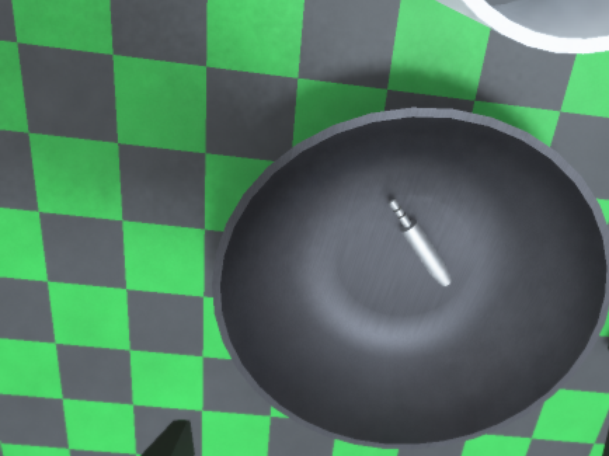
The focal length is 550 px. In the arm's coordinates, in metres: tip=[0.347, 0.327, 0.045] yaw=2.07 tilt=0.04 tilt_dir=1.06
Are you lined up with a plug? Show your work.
Plug: pixel (421, 246)
Going straight down, the gripper lands at: (376, 224)
Gap right in the picture ~ 0.018 m
Gap up in the picture ~ -0.006 m
Picture right, in the arm's axes = (cos(yaw), sin(yaw)) = (cos(2.07), sin(2.07)) = (-0.479, 0.878)
Picture up, in the arm's axes = (-sin(yaw), cos(yaw)) = (-0.878, -0.479)
Move = gap right * picture right + gap up * picture up = 0.018 * (-0.479, 0.878) + (-0.006) * (-0.878, -0.479) = (-0.003, 0.019) m
Target = tip + move = (0.347, 0.327) + (-0.003, 0.019) = (0.344, 0.346) m
Distance to move = sqrt((-0.003)**2 + 0.019**2) = 0.019 m
Lined up (within 0.02 m)? 0.019 < 0.02, so yes
